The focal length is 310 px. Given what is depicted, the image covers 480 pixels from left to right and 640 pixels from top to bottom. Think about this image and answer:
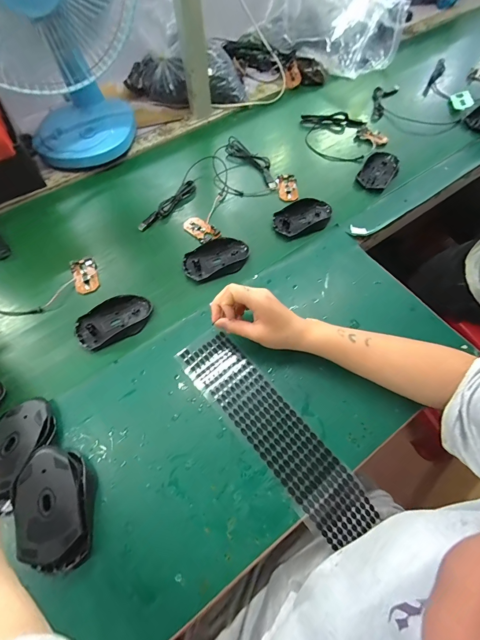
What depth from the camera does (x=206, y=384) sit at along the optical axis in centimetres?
42.1

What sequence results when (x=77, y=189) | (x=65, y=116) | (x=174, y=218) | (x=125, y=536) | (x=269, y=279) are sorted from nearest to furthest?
(x=125, y=536), (x=269, y=279), (x=65, y=116), (x=77, y=189), (x=174, y=218)

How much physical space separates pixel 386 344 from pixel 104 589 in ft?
1.380

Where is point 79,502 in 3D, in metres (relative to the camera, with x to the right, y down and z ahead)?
(-0.179, 0.204, 0.343)

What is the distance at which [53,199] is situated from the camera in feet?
2.335

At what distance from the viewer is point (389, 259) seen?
2.626 feet

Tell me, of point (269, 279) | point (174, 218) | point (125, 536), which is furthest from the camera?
point (174, 218)

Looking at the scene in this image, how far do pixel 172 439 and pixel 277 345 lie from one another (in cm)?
18.1

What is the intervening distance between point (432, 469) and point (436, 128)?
0.766 metres

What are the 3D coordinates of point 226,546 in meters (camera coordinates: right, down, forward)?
(-0.015, 0.251, 0.341)

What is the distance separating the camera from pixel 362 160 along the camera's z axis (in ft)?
2.120

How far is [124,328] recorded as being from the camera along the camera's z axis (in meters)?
0.469

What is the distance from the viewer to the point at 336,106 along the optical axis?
0.773 m

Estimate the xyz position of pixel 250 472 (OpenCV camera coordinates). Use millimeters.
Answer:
(13, 186, 373)

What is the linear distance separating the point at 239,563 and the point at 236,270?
0.397 meters

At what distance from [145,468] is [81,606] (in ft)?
0.448

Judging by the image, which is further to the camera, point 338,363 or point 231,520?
point 338,363

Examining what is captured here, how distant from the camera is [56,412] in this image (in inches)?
15.87

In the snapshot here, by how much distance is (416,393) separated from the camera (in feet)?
1.271

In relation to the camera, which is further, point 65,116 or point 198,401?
point 65,116

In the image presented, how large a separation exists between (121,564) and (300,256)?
1.572ft

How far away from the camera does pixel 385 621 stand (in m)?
0.193

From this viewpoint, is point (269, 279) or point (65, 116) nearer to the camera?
point (269, 279)
